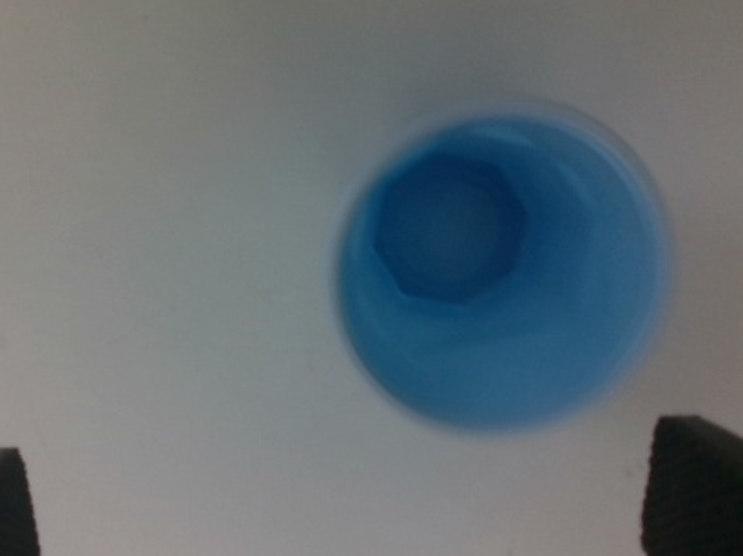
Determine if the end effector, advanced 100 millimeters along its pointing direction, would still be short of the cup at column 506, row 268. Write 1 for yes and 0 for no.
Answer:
1
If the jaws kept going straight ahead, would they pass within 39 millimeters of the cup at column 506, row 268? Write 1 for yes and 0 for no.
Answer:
0
